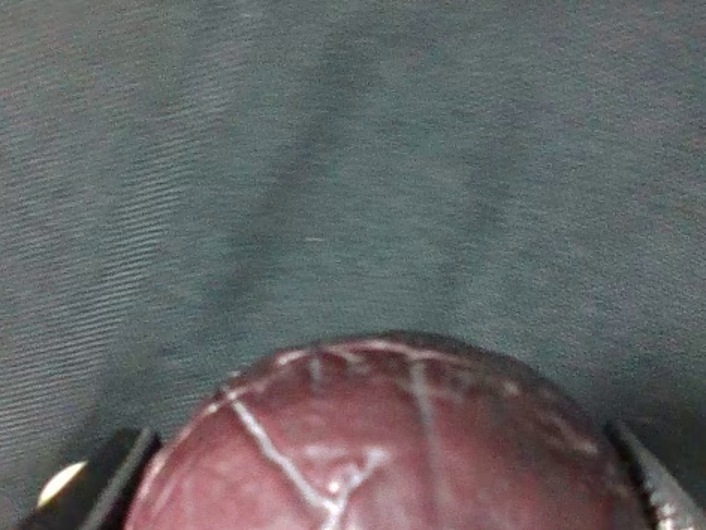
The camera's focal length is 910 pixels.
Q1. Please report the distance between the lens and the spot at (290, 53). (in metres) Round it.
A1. Looking through the camera, the spot at (290, 53) is about 0.26 metres away.

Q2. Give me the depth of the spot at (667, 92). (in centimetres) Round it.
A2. Measured from the camera, the spot at (667, 92) is 25 centimetres away.

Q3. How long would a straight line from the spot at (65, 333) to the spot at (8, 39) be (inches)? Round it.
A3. A string stretched from the spot at (65, 333) to the spot at (8, 39) would measure 4 inches.

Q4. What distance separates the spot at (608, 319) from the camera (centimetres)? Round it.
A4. The spot at (608, 319) has a depth from the camera of 27 centimetres.

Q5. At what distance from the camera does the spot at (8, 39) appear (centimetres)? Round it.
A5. The range from the camera to the spot at (8, 39) is 27 centimetres.

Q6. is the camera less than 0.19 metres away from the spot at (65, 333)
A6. no

